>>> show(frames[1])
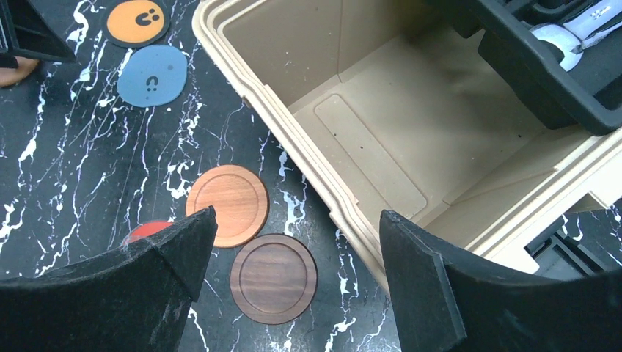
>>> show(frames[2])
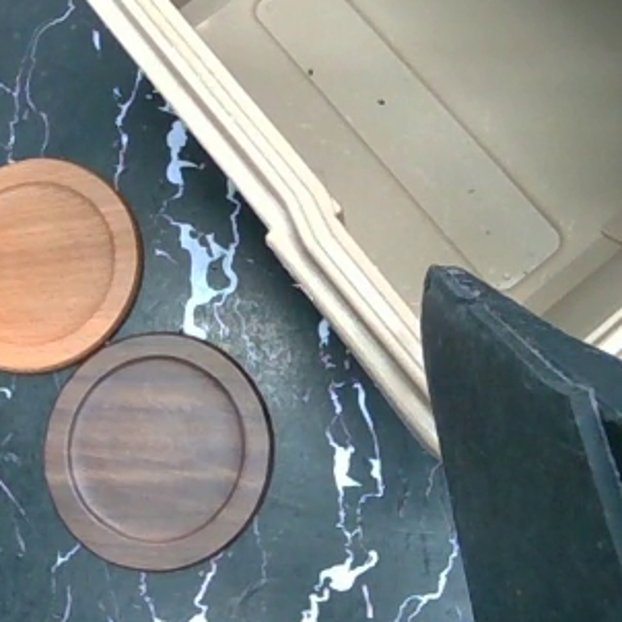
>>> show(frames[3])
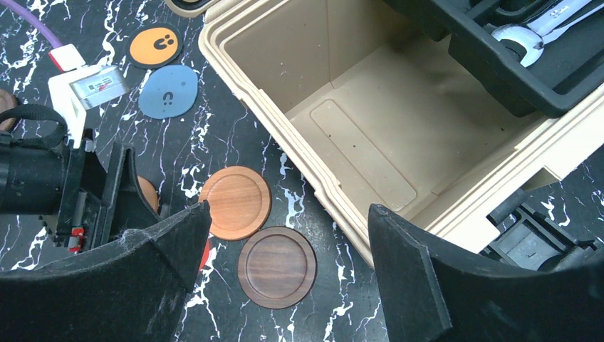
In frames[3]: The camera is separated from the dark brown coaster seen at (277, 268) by 34.4 centimeters.
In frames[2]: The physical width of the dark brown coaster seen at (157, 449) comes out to 8.9 centimeters.
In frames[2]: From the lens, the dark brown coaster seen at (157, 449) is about 34.5 centimeters away.
